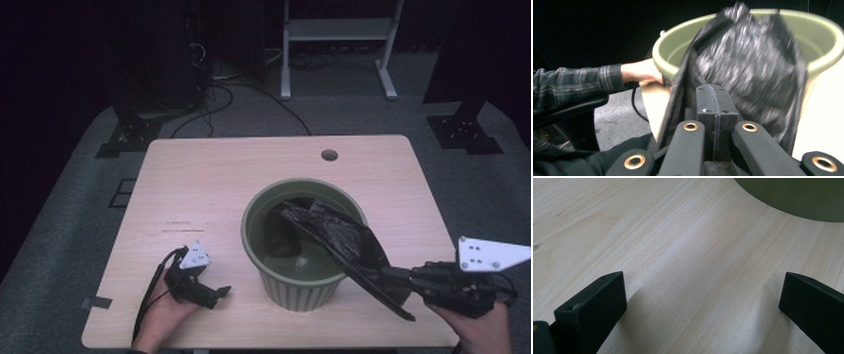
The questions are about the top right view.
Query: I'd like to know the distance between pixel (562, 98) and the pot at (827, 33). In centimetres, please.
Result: Roughly 53.2 cm in a straight line.
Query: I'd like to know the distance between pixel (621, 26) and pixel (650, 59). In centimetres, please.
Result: Roughly 81.7 cm in a straight line.
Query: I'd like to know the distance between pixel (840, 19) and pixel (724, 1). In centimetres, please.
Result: Roughly 92.7 cm in a straight line.
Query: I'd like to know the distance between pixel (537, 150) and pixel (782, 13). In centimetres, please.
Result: Roughly 48.7 cm in a straight line.
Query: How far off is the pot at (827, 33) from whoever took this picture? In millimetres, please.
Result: The pot at (827, 33) sits about 195 mm away.
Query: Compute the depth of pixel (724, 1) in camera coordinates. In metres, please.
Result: That's 1.286 m.
